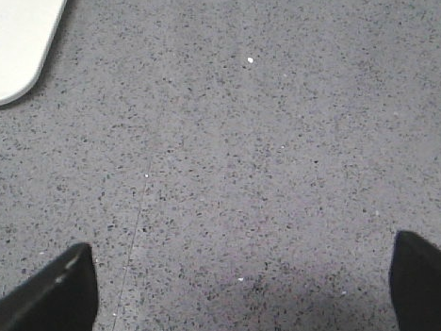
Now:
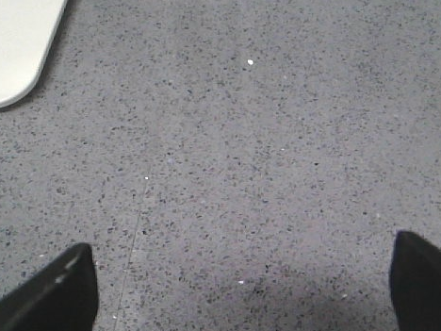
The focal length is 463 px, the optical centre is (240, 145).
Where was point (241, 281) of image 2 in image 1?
[241, 278]
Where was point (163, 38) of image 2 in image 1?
[163, 36]
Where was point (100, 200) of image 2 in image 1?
[100, 197]
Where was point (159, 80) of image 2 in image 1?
[159, 78]
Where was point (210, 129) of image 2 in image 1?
[210, 127]
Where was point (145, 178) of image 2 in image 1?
[145, 176]
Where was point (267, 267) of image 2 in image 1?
[266, 264]
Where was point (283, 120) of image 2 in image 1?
[282, 118]
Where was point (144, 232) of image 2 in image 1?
[144, 229]
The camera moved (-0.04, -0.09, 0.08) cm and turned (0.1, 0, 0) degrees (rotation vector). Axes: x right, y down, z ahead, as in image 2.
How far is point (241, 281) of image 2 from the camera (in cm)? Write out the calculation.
In image 1: (241, 278)
Lens distortion: small
Without the rotation = (241, 278) rotated by (-0.1, 0, 0) degrees = (241, 279)
Disparity in y = 279 - 281 = -2 px, too small to triangulate
Estimated depth ~ 29.3 cm
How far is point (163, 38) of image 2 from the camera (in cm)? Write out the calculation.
In image 1: (163, 36)
Lens distortion: small
Without the rotation = (163, 36) rotated by (-0.1, 0, 0) degrees = (163, 37)
Disparity in y = 37 - 38 = -1 px, too small to triangulate
Estimated depth ~ 38.5 cm
